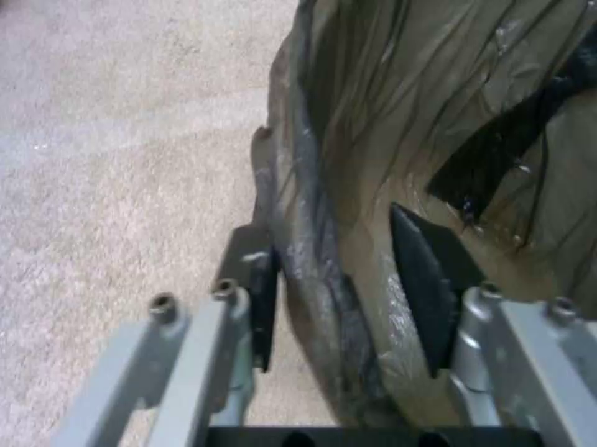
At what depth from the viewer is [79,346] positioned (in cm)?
32.0

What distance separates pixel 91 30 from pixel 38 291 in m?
0.334

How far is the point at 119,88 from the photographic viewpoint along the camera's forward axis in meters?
0.448

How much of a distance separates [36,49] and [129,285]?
36.6cm

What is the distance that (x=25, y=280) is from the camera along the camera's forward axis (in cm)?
34.5

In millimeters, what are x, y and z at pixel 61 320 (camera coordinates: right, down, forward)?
(-259, 77, 330)

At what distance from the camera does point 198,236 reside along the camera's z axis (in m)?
0.365

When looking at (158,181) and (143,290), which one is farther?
(158,181)

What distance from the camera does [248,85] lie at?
0.448 meters

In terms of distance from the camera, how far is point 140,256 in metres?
0.357

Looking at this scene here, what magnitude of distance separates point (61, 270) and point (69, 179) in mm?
98

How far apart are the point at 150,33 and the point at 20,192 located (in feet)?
0.833

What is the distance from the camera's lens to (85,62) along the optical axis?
466mm

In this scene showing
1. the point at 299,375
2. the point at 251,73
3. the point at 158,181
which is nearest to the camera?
the point at 299,375

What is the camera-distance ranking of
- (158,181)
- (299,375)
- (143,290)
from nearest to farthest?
(299,375), (143,290), (158,181)

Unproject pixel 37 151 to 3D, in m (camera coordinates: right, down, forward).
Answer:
(-0.355, -0.076, 0.409)

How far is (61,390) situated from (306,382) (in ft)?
0.820

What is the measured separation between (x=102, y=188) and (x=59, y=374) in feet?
0.559

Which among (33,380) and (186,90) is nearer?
(33,380)

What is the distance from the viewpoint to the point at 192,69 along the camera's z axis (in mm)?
458

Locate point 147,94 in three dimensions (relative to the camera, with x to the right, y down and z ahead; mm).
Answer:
(-221, -145, 442)

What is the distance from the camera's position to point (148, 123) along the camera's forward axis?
16.71 inches

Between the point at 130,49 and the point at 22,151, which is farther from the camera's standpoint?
the point at 130,49
